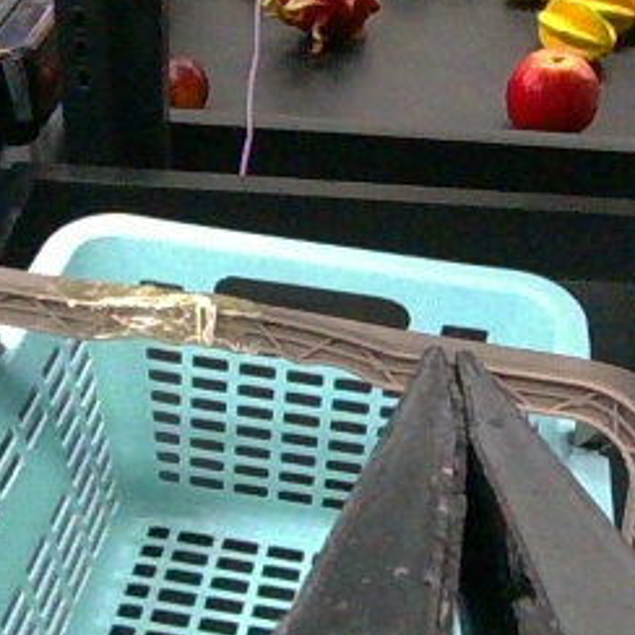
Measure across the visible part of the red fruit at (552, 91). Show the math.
Actual size ~ 9.2 cm
Opposite edges: (508, 91), (599, 91)
Apparent size = 599 - 508 = 91 px
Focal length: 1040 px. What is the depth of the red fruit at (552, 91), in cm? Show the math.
Depth = focal length * actual size / apparent size = 1040 * 9.2 / 91 = 105.1 cm
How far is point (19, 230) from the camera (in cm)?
80.4
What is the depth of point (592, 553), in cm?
7.1
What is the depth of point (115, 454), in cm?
62.6
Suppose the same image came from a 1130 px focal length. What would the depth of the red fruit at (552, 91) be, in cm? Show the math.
Depth = focal length * actual size / apparent size = 1130 * 9.2 / 91 = 114.2 cm
